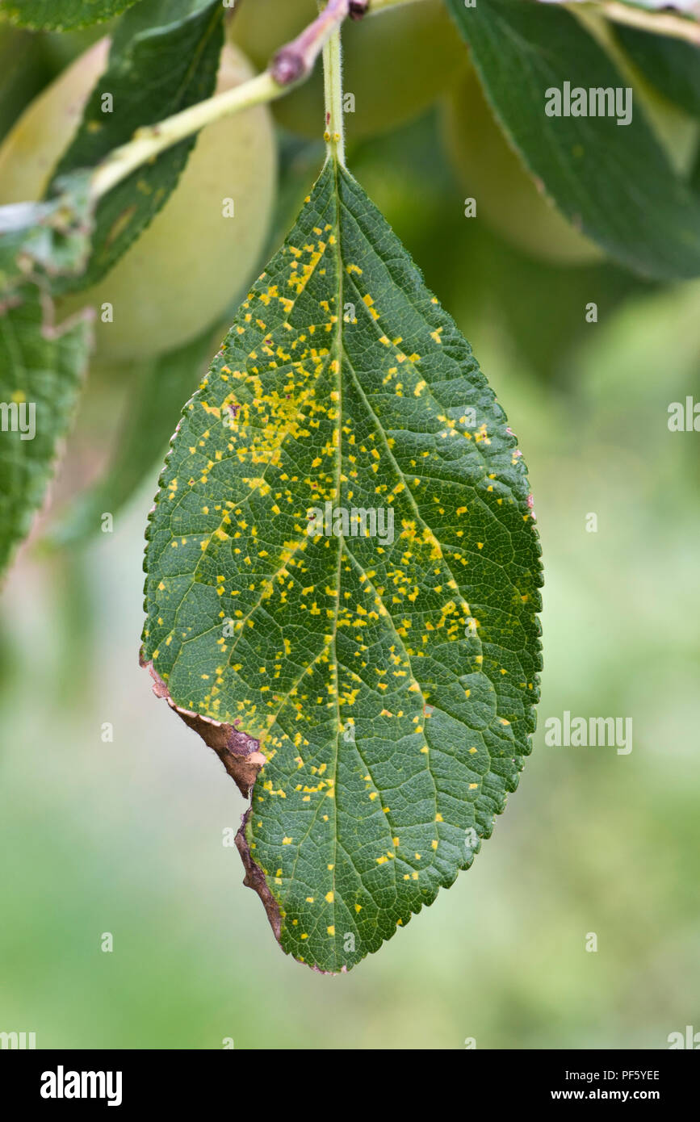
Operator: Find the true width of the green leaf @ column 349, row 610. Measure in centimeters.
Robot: 4
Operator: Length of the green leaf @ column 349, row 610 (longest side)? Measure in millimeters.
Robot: 73
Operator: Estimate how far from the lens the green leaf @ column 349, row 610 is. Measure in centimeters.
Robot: 15
